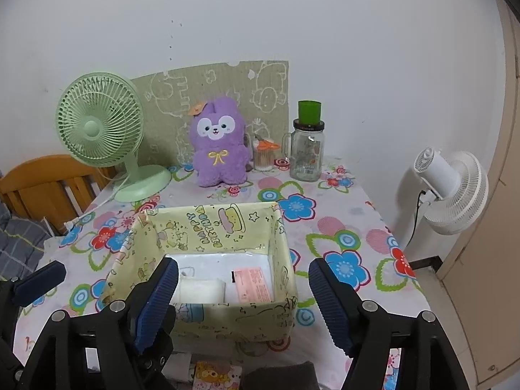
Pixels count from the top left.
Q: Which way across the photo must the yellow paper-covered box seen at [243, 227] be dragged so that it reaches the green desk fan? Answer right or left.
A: left
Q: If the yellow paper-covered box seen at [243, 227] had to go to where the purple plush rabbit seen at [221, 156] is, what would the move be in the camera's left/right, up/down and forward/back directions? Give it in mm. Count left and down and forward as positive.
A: +49, -140, +184
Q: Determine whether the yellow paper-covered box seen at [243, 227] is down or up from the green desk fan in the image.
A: down
